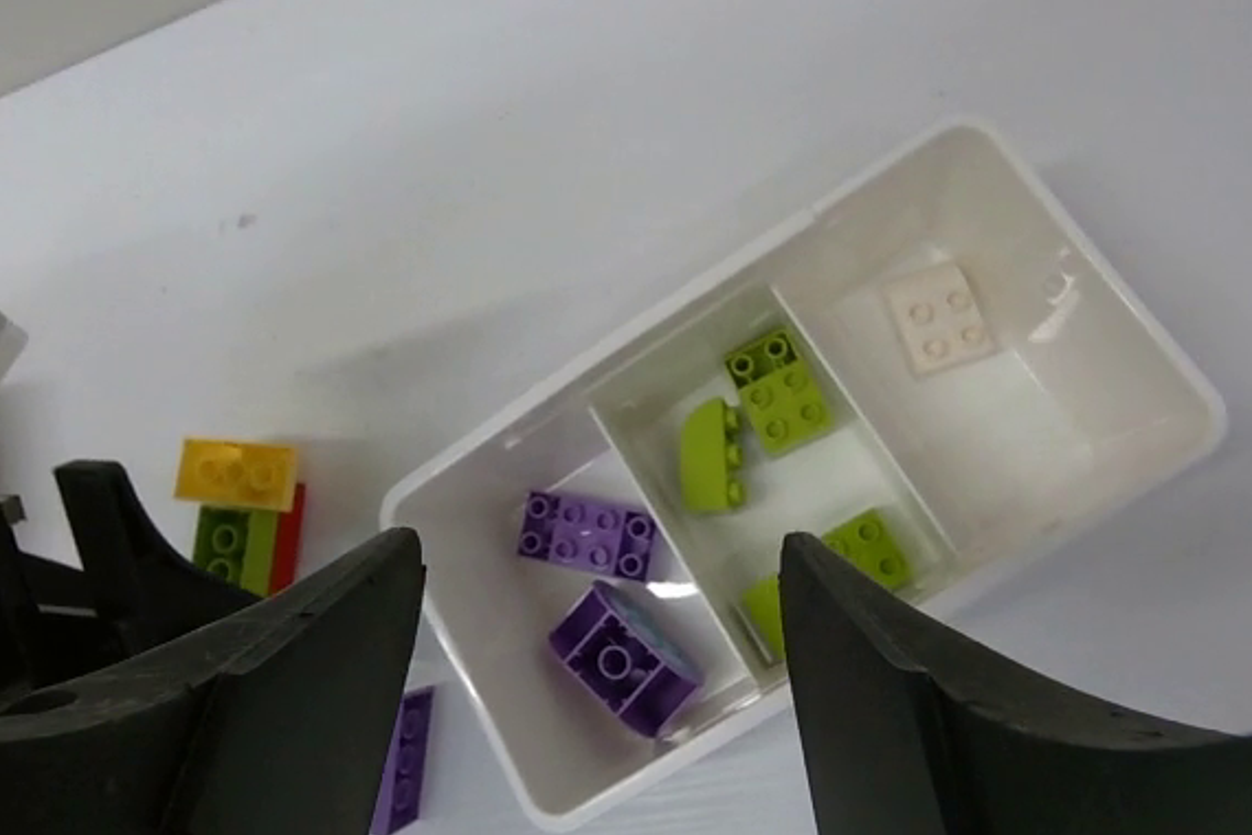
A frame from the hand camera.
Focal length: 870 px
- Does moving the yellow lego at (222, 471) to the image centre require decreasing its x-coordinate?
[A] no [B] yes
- A
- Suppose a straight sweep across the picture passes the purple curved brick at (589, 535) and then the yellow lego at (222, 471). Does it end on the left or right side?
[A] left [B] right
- A
